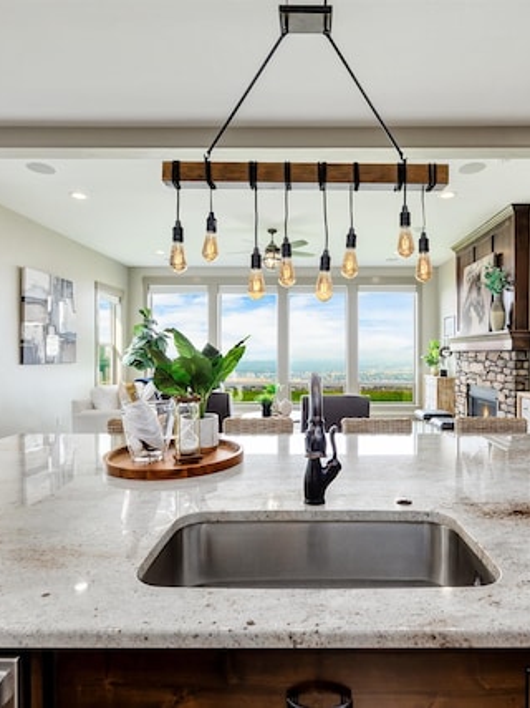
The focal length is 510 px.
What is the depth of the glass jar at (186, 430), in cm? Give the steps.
Endpoints: (188, 398), (187, 462)
Physical span ≈ 20.4 cm
Span in the image = sqrt((188 - 187)^2 + (462 - 398)^2) = 64 px
Distance from the camera = focal length * physical span / span in the image = 510 * 20.4 / 64 = 162.6 cm
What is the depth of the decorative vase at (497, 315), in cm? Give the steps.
Endpoints: (497, 294), (497, 331)
Physical span ≈ 39.8 cm
Span in the image = 331 - 294 = 37 px
Distance from the camera = focal length * physical span / span in the image = 510 * 39.8 / 37 = 548.6 cm
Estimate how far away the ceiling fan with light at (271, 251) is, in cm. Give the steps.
Endpoints: (272, 227), (271, 269)
Physical span ≈ 39.7 cm
Span in the image = sqrt((272 - 271)^2 + (269 - 227)^2) = 42 px
Distance from the camera = focal length * physical span / span in the image = 510 * 39.7 / 42 = 482.1 cm
